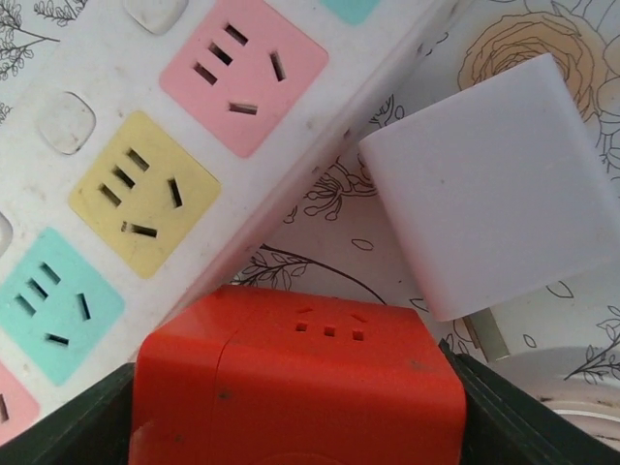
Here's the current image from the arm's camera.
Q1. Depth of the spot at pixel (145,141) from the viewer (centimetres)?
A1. 10.9 centimetres

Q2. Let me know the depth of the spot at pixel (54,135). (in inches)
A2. 4.5 inches

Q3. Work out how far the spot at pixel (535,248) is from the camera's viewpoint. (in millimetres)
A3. 99 millimetres

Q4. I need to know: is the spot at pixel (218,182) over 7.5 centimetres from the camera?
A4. Yes

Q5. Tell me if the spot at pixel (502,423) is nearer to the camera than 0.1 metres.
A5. Yes

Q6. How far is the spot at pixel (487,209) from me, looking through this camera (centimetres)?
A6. 10.0 centimetres

